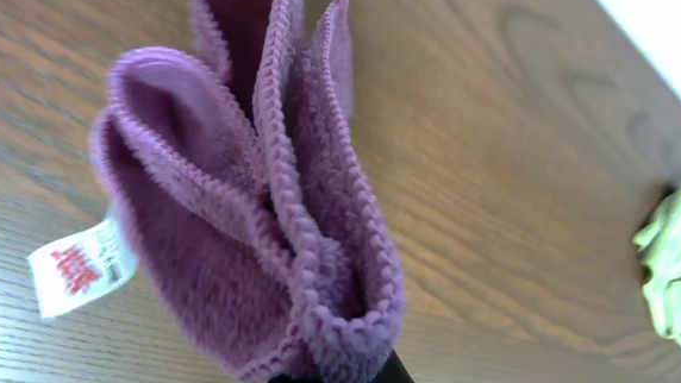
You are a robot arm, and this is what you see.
From this vantage point, how far off is pixel x=416, y=150? Report lengths in centimeters. About 27.7cm.
Compared with pixel x=600, y=194, is pixel x=397, y=223 farther from the camera? Yes or no? No.
Estimate the distance from the camera to pixel x=30, y=238. Report lengths in centimeters. About 16.6cm.
